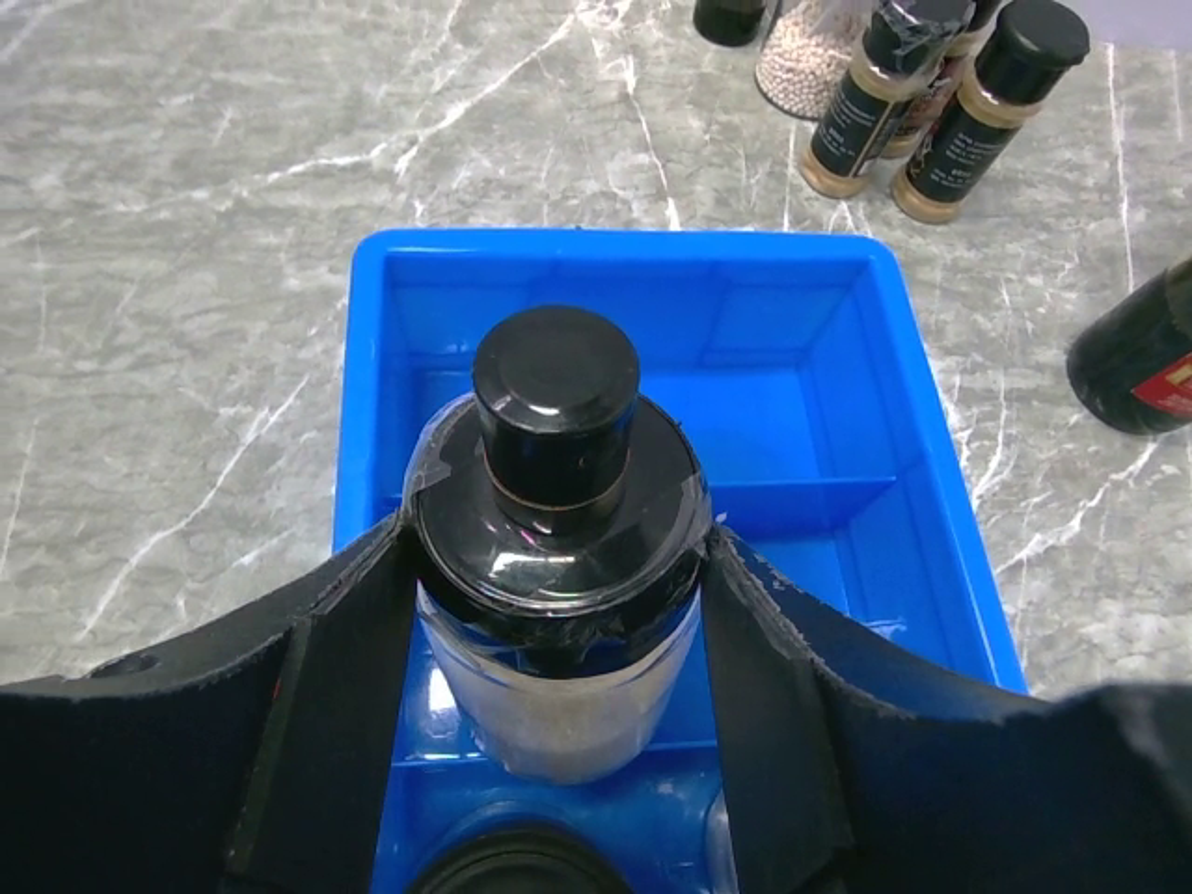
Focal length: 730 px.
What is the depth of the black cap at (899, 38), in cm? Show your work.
True span ≈ 3.8 cm
Endpoints: (863, 38), (952, 38)
Span in the image = 952 - 863 = 89 px
Depth = focal length · true span / span in the image = 730 · 3.8 / 89 = 31.2 cm
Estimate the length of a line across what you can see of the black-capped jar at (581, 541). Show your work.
True span ≈ 5.2 cm
Endpoints: (422, 563), (710, 524)
Span in the image = √((710 - 422)² + (563 - 524)²) = 291 px
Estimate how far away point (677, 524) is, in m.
0.128
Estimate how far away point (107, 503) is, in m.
0.289
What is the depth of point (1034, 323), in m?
0.381
